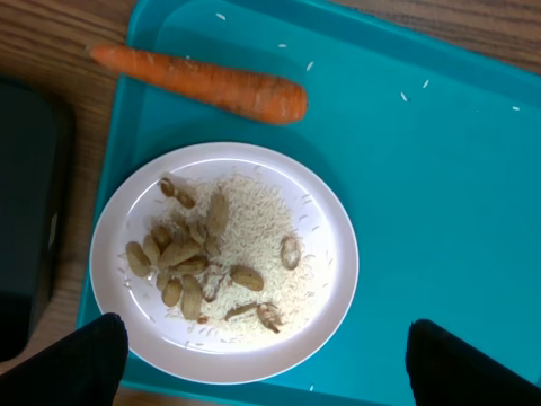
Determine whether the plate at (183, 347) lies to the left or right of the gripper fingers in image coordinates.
Left
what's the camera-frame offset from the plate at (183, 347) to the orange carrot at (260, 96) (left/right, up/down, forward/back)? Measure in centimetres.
6.3 cm to the right, 17.7 cm up, 7.1 cm back
